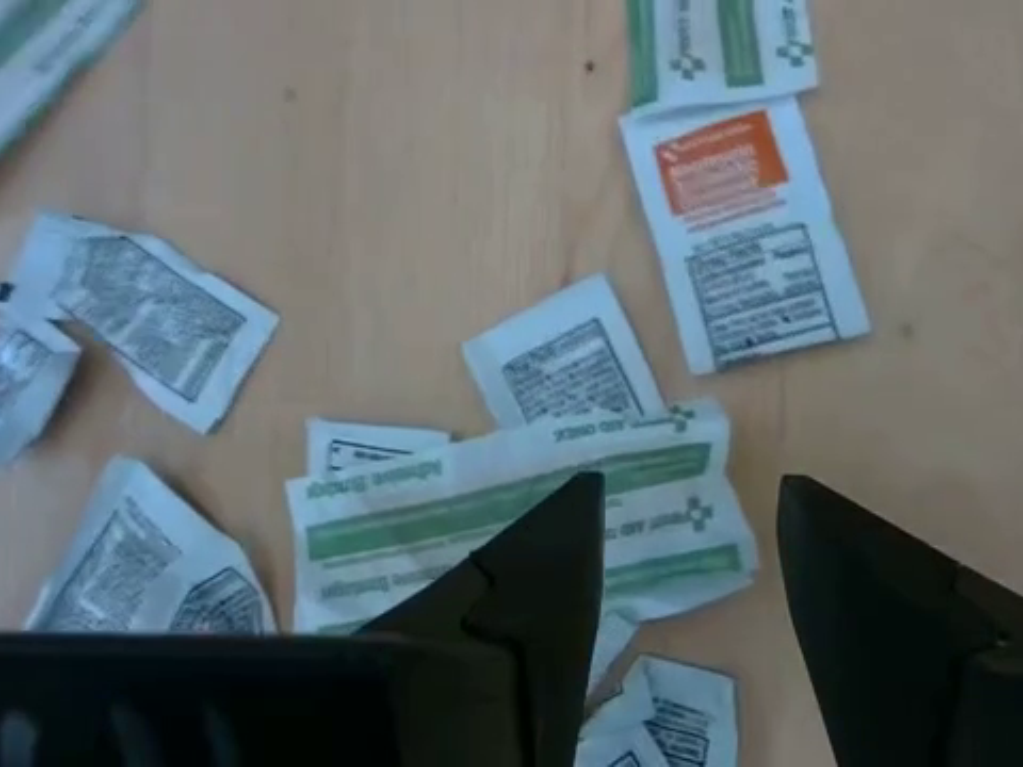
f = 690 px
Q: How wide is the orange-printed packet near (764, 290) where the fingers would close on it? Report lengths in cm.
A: Around 3.2 cm
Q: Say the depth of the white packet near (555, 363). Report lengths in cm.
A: Around 13.2 cm
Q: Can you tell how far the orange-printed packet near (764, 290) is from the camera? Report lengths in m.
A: Around 0.125 m
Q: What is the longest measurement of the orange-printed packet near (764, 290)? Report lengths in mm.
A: Around 47 mm
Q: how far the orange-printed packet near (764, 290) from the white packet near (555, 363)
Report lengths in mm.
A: Around 41 mm
